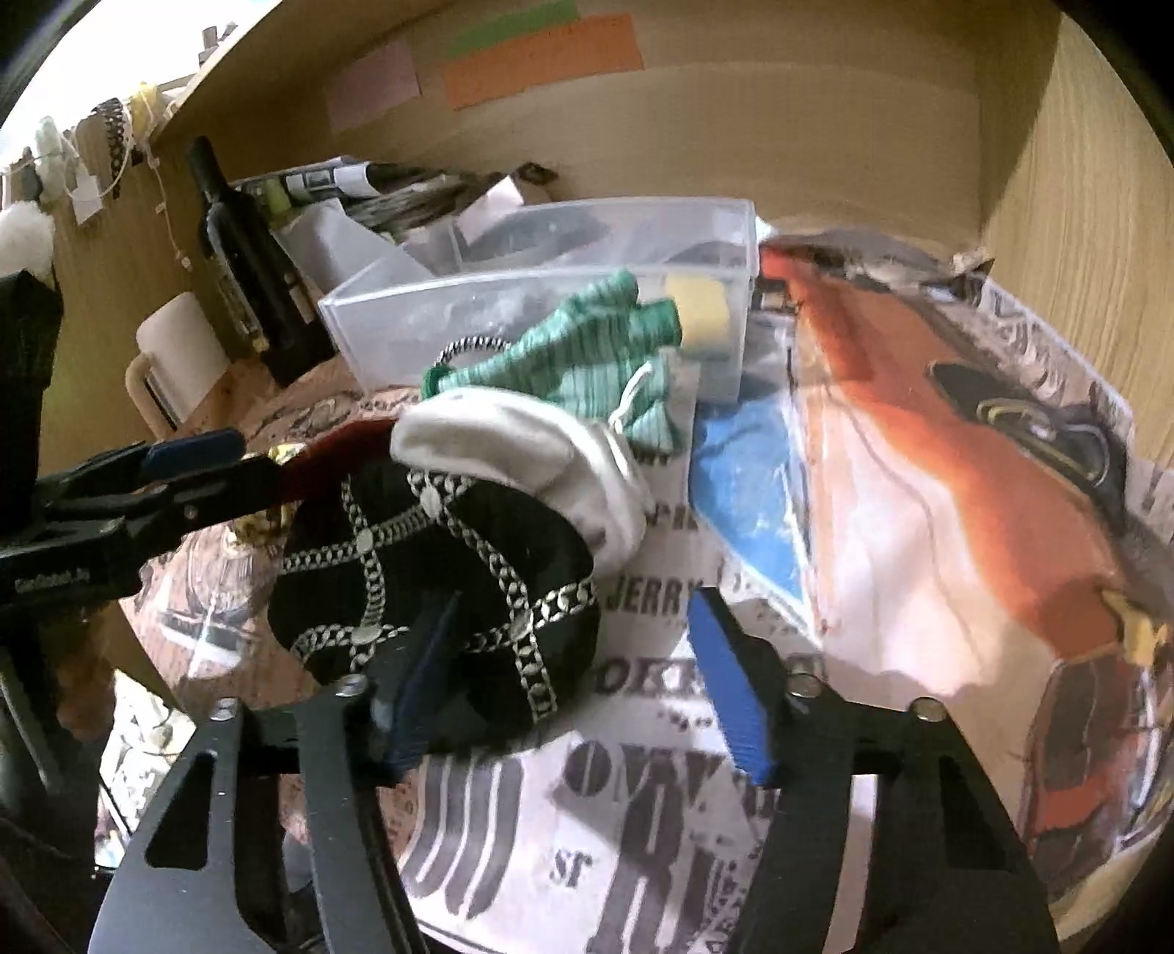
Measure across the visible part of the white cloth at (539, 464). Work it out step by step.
Physical size ≈ 8.5 cm
Edge pixels: (428, 400), (645, 526)
Apparent size = √((645 − 428)² + (526 − 400)²) = 251 px
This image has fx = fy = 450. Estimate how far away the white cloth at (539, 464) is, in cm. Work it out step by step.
Distance = focal length × physical size / apparent size = 450 × 8.5 / 251 = 15.2 cm
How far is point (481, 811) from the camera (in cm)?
10.1
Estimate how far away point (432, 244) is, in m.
0.325
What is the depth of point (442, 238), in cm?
33.5
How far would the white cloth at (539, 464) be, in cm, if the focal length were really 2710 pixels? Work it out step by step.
Distance = focal length × physical size / apparent size = 2710 × 8.5 / 251 = 91.8 cm
